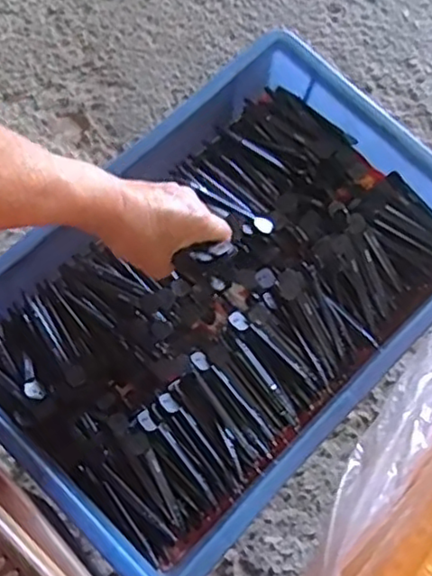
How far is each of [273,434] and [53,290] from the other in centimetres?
22.9

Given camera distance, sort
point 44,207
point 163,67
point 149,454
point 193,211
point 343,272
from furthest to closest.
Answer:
point 163,67, point 343,272, point 149,454, point 193,211, point 44,207

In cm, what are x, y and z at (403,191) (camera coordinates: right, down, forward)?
(17.6, -8.9, 61.0)

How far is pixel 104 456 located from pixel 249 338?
0.158 m

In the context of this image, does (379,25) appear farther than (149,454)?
Yes

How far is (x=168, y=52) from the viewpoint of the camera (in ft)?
3.452

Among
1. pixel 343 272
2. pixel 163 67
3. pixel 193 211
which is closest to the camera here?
pixel 193 211

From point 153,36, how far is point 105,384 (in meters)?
0.708

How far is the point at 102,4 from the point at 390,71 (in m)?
0.478

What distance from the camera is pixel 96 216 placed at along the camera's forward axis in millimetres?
413

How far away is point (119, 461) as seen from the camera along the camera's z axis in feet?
1.711

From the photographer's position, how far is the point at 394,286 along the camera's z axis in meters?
0.590

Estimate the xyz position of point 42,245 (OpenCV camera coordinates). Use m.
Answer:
(-0.145, -0.034, 0.537)

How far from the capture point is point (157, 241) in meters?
0.458

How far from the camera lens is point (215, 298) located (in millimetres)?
584

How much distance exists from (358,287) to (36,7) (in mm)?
791

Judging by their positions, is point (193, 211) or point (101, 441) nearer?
point (193, 211)

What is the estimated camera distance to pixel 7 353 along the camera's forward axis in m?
0.542

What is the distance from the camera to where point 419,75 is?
3.426ft

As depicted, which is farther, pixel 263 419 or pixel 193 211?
pixel 263 419

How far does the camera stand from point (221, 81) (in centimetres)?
58.4

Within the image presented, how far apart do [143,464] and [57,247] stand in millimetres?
198

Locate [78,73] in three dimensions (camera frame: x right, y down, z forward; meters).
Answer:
(-0.218, -0.338, 1.038)
